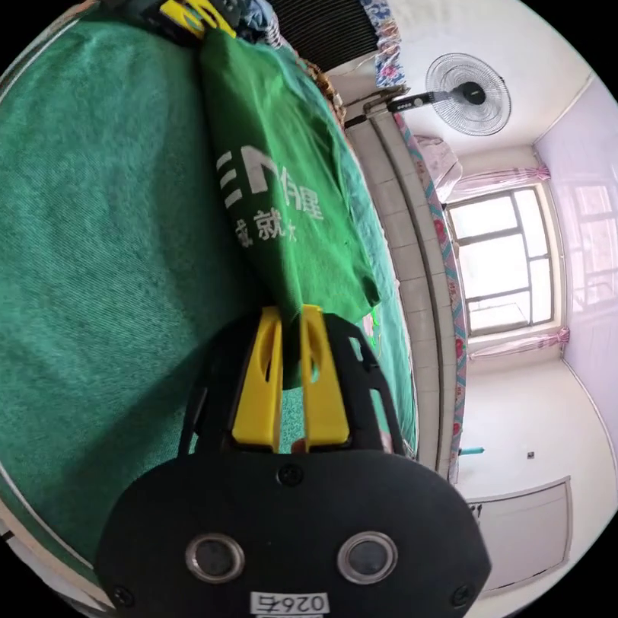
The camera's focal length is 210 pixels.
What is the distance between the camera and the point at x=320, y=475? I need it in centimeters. About 4 centimeters.
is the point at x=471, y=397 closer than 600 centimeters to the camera Yes.
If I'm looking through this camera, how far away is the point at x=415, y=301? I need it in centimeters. About 148 centimeters.
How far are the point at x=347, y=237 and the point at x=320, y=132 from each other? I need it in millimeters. About 201 millimeters.
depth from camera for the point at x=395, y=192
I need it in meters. About 1.31 meters.
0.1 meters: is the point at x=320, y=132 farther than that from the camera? Yes.
